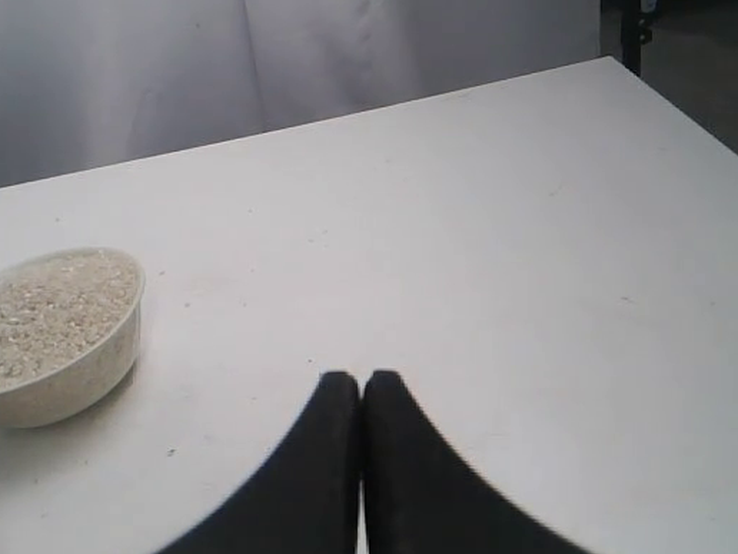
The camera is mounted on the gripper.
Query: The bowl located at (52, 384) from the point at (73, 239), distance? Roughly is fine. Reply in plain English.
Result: The real-world distance between the bowl located at (52, 384) and the point at (73, 239) is approximately 9 inches.
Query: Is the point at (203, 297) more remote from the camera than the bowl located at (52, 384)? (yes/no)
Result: Yes
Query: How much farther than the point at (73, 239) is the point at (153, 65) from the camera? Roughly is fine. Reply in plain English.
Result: From the viewpoint, the point at (153, 65) is farther than the point at (73, 239) by approximately 9 inches.
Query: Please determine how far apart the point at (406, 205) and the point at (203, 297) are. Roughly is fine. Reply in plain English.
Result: The actual distance between the point at (406, 205) and the point at (203, 297) is close to 6 inches.
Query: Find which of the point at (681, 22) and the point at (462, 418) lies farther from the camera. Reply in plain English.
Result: Between the point at (681, 22) and the point at (462, 418), the object deeper in the scene is the point at (681, 22).
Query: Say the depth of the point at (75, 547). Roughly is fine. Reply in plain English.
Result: Judging by eye, the point at (75, 547) is 13 inches from the camera.
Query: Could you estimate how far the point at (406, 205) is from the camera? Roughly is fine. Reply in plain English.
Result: Judging by eye, the point at (406, 205) is 21 inches from the camera.
